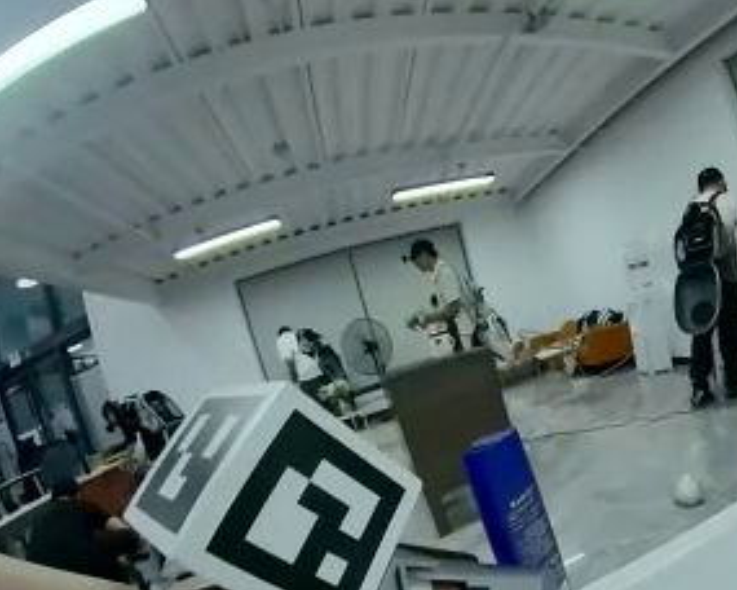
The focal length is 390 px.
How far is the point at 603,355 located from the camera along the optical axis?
362.5 centimetres

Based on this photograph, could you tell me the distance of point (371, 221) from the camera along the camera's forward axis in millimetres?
5321

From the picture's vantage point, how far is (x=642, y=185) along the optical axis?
128.97 inches

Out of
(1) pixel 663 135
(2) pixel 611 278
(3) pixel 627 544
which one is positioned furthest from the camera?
(2) pixel 611 278

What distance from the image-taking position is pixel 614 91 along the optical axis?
3257mm

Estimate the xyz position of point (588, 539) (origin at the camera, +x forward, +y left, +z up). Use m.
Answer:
(1.000, -0.712, -0.815)

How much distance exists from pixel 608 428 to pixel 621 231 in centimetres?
256.5

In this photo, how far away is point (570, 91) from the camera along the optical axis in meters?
3.47

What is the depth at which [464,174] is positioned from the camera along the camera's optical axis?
4812mm

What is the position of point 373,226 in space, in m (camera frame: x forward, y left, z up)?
(5.305, -0.051, 0.860)

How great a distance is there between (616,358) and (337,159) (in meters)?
3.53

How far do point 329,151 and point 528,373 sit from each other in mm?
3364

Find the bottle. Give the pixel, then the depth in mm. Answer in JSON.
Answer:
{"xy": [518, 518], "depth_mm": 218}

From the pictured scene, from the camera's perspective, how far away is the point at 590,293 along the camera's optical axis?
14.486 feet

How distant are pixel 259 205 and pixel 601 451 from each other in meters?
3.76

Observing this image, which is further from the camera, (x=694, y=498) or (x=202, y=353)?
(x=202, y=353)

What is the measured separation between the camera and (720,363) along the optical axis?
184.3cm

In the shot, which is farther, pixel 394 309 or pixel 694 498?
pixel 394 309
